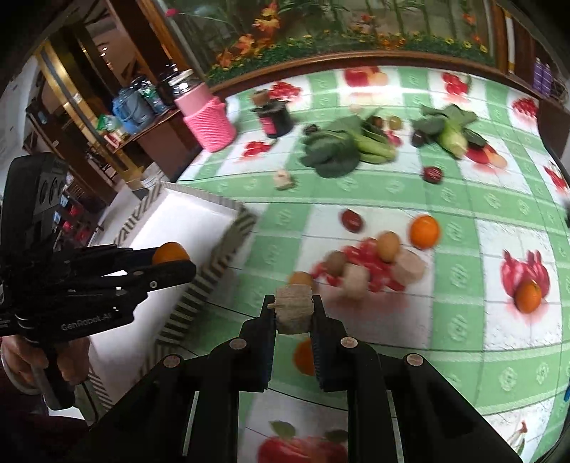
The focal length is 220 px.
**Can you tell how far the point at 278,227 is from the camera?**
9.9 inches

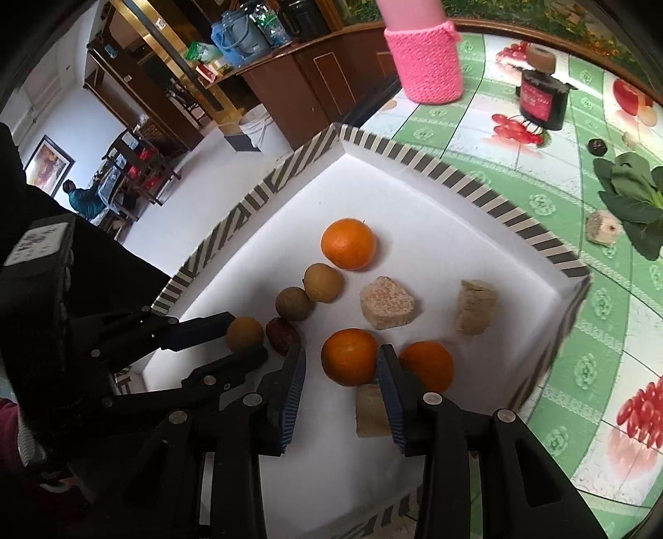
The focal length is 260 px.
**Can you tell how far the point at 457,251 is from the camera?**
6.0 inches

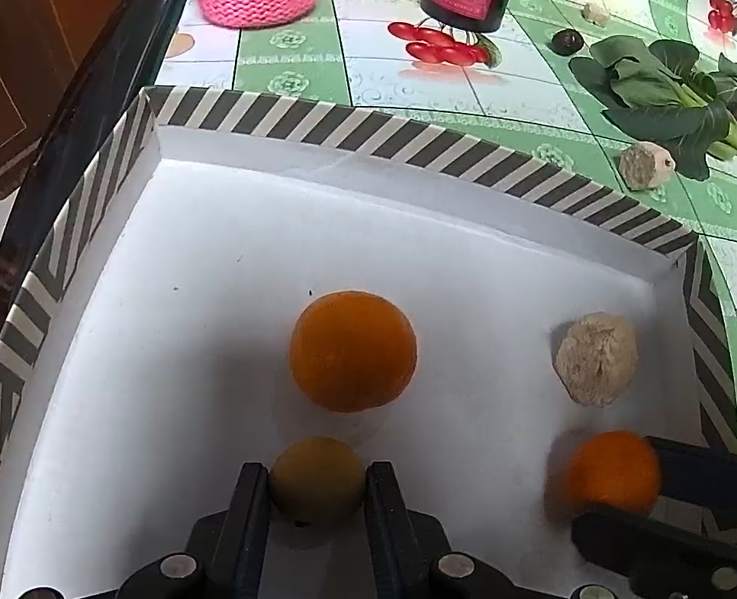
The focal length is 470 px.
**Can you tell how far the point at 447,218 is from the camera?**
7.0 inches

